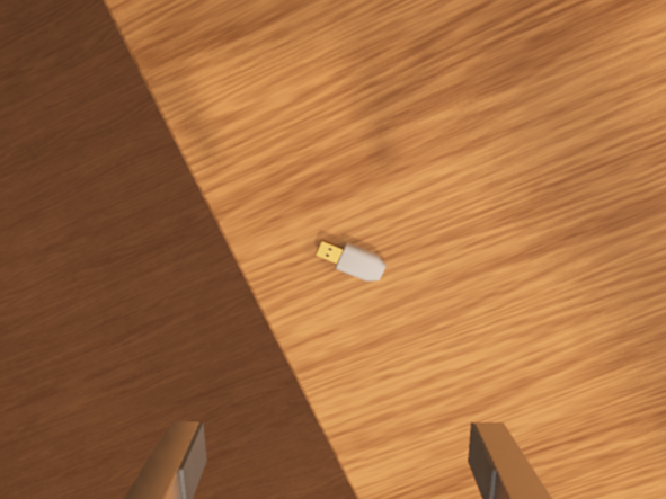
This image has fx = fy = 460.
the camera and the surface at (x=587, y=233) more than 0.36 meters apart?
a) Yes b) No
b

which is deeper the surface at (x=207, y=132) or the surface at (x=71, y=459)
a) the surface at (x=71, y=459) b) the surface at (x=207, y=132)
a

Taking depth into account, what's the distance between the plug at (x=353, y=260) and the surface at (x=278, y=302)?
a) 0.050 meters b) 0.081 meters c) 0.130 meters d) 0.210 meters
a

